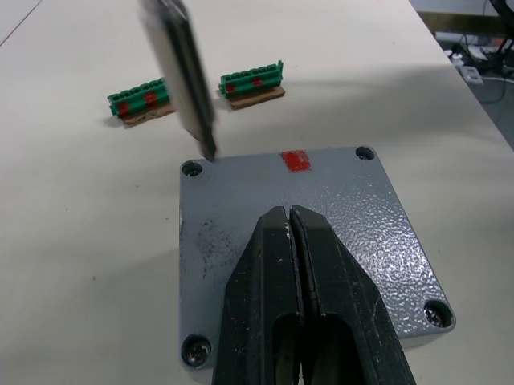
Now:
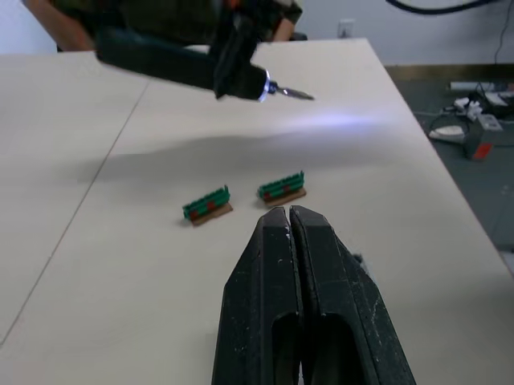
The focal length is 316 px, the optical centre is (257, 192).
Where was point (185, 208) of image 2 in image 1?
[111, 98]
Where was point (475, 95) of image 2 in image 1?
[458, 47]
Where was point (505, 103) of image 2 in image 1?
[486, 58]
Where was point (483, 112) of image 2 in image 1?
[465, 65]
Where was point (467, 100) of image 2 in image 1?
[450, 52]
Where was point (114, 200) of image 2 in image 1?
[12, 89]
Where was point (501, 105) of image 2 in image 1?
[482, 59]
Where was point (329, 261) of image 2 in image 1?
on the gripper
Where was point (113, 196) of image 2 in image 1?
[11, 85]
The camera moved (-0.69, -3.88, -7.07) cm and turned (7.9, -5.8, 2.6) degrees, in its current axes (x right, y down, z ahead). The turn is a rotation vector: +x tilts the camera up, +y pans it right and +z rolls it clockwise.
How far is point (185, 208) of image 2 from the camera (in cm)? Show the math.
In image 1: (111, 98)
Lens distortion: small
Without the rotation = (111, 98) rotated by (-7.9, 5.8, -2.6) degrees = (149, 152)
Parallax in y = 152 - 208 = -56 px
Pixels from centre = 152 - 192 = -40 px
Depth = (focal length * move down - pixels from centre * move ahead) / parallax = (316 * (-3.88) - (-40) * (-7.07)) / (-56) = (-1226.08 - 282.8) / (-56) = -1508.88 / (-56) = 26.9 cm
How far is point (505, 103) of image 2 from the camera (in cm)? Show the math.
In image 1: (486, 58)
Lens distortion: too large to triangulate
Estimated depth: about 116.0 cm
